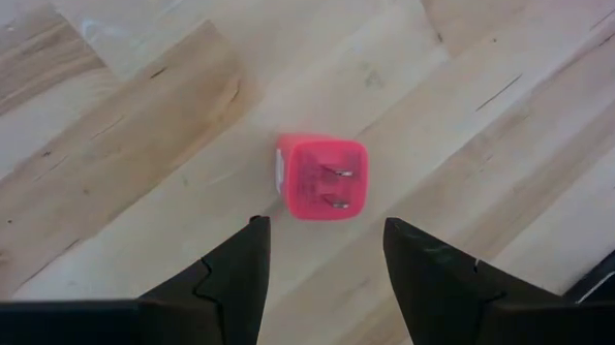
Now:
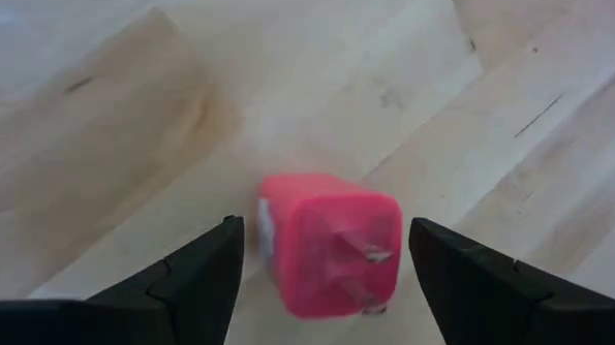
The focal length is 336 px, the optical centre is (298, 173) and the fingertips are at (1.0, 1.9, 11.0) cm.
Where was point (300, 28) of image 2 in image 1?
[304, 28]
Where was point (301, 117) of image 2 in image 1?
[305, 92]
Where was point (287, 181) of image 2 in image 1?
[294, 136]
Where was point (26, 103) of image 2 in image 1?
[128, 84]
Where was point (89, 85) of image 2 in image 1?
[164, 73]
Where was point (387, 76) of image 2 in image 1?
[369, 63]
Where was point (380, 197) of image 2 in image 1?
[351, 144]
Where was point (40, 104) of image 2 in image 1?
[136, 85]
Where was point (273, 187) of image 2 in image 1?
[284, 140]
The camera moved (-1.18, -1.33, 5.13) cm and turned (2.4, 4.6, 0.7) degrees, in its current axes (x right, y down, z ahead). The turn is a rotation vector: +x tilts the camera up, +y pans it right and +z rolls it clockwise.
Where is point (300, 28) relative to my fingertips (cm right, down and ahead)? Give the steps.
Match in image 1: (304, 28)
Lens distortion: small
Without the rotation = (304, 28) rotated by (-2.4, -4.6, -0.7) degrees = (275, 44)
Disparity in x = 275 - 300 = -25 px
Pixels from centre = 275 - 298 = -23 px
Depth = (focal length · move right - pixels from centre · move ahead) / disparity = (336 · (-1.18) - (-23) · 5.13) / (-25) = (-396.48 - (-117.99)) / (-25) = -278.49 / (-25) = 11.1 cm
Right of the camera = (x - centre x) · depth / focal length = (300 - 298) · 11.1 / 336 = 0.1 cm
Down from the camera = (y - centre y) · depth / focal length = (28 - 173) · 11.1 / 336 = -4.8 cm
From the fingertips = (right, down, depth) - fingertips = (0.1, -4.8, 11.1) - (1.0, 1.9, 11.0) = (-0.9, -6.7, 0.1) cm
Between the fingers? no
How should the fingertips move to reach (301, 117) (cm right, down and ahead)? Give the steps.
Match in image 1: (305, 92)
Lens distortion: small
Without the rotation = (305, 92) rotated by (-2.4, -4.6, -0.7) degrees = (277, 107)
Disparity in x = 277 - 301 = -24 px
Pixels from centre = 277 - 298 = -21 px
Depth = (focal length · move right - pixels from centre · move ahead) / disparity = (336 · (-1.18) - (-21) · 5.13) / (-24) = (-396.48 - (-107.73)) / (-24) = -288.75 / (-24) = 12.0 cm
Right of the camera = (x - centre x) · depth / focal length = (301 - 298) · 12.0 / 336 = 0.1 cm
Down from the camera = (y - centre y) · depth / focal length = (117 - 173) · 12.0 / 336 = -2.0 cm
From the fingertips = (right, down, depth) - fingertips = (0.1, -2.0, 12.0) - (1.0, 1.9, 11.0) = (-0.9, -3.9, 1.0) cm
Between the fingers? no
